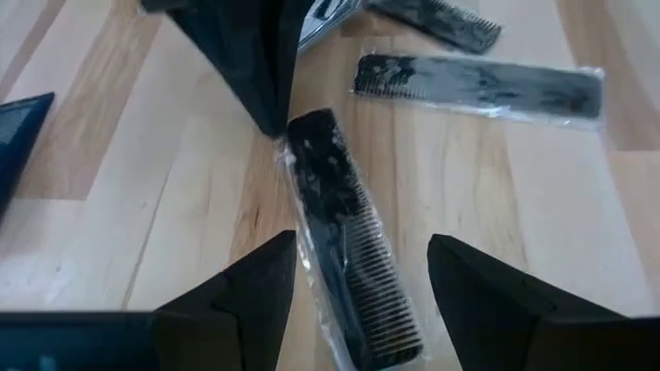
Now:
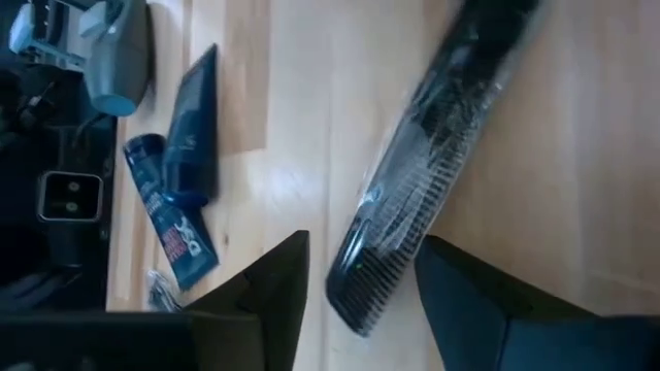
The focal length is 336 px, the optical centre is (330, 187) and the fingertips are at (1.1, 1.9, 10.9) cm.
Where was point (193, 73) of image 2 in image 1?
[11, 108]
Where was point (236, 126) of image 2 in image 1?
[52, 171]
